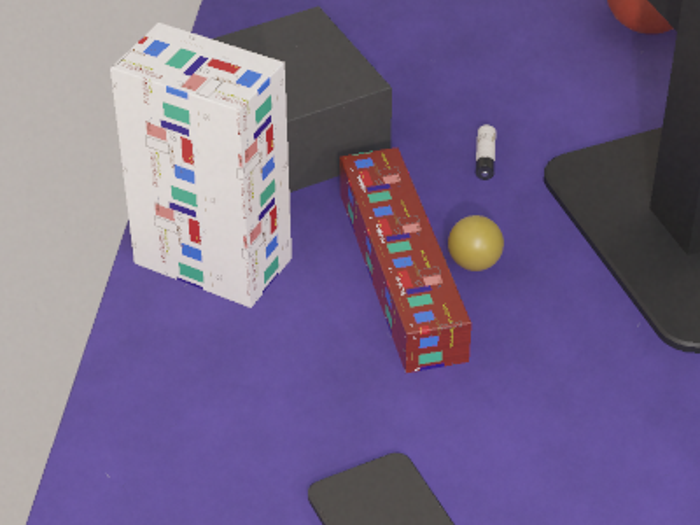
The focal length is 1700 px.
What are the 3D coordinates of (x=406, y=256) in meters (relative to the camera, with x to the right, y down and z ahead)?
(0.039, -0.004, 1.183)

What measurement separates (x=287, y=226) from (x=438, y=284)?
12.3cm

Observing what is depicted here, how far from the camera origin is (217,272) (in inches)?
47.01

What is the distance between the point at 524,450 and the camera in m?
1.106

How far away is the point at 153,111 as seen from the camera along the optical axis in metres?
1.121

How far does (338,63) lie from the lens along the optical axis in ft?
4.250

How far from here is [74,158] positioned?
2689 mm

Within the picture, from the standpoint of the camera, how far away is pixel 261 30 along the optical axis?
1.327 meters

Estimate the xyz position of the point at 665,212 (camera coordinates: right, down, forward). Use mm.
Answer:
(228, -36, 1240)

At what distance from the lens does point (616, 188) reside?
128.0cm

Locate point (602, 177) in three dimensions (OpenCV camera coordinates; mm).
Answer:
(190, -64, 1289)

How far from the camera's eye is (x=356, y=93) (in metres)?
1.268

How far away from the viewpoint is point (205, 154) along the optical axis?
112.3 centimetres
